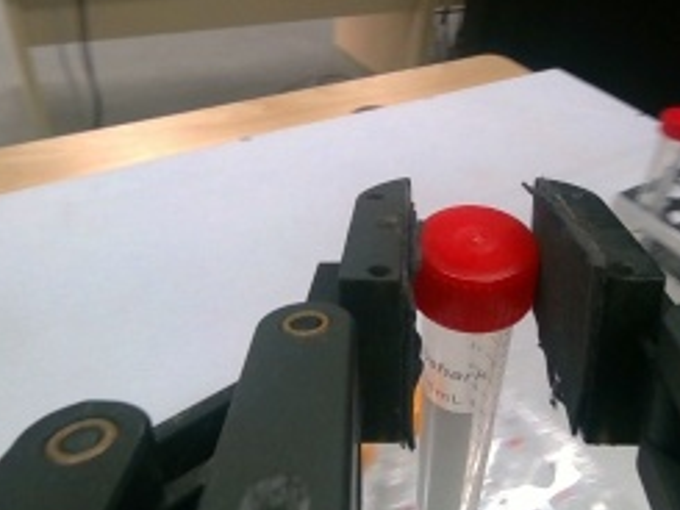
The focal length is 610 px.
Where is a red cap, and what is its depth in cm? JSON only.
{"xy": [478, 270], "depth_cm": 9.5}
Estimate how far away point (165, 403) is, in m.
0.302
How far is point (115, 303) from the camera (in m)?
0.351
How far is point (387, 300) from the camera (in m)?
0.077
